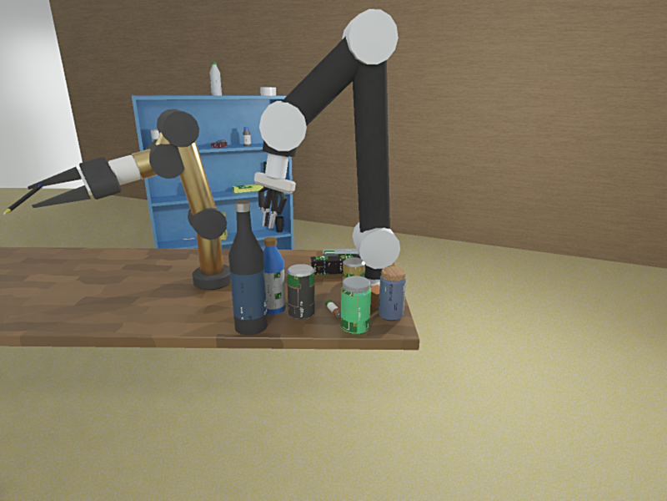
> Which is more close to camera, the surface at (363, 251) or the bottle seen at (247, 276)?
bottle seen at (247, 276)
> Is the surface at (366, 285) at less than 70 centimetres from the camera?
No.
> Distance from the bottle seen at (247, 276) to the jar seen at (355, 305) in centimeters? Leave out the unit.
24.5
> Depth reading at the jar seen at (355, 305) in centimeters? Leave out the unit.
94.7
